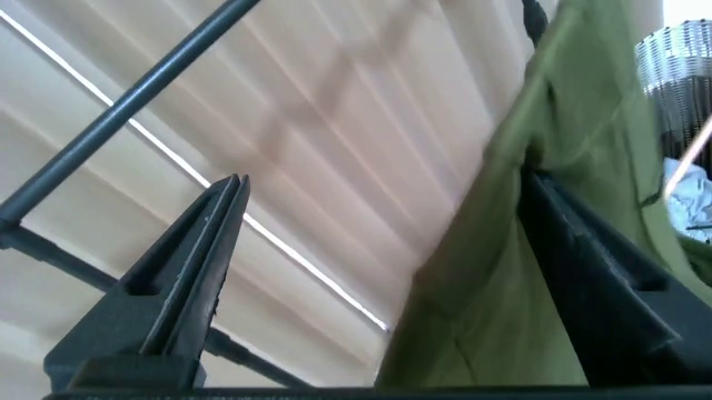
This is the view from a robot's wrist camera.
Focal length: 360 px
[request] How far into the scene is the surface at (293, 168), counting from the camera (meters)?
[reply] 0.760 meters
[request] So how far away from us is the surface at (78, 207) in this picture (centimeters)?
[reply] 61.4 centimeters
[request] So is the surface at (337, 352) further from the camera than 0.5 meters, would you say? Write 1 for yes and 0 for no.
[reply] 1
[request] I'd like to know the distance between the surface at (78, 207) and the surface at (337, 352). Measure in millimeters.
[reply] 741 millimeters
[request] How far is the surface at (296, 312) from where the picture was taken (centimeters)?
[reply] 92.1 centimeters
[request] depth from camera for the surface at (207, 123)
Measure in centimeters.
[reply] 65.6 centimeters
